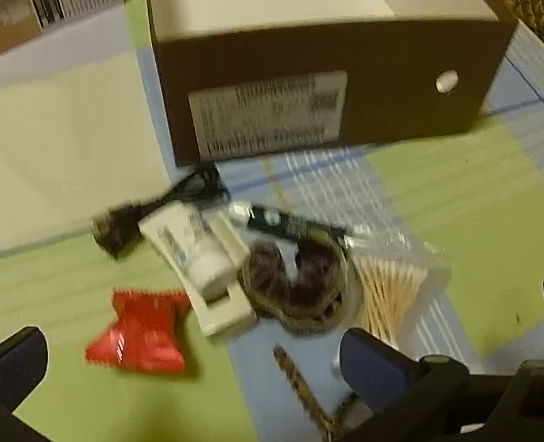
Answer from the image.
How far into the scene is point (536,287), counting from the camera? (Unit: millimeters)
About 301 mm from the camera.
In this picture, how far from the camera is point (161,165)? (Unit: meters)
Roughly 0.336 m.
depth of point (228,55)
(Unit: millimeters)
251 mm or so.
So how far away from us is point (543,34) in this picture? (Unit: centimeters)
82.0 cm from the camera.
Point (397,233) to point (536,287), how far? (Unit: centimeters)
Straight line: 11.6 cm.
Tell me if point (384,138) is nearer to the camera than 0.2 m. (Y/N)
N
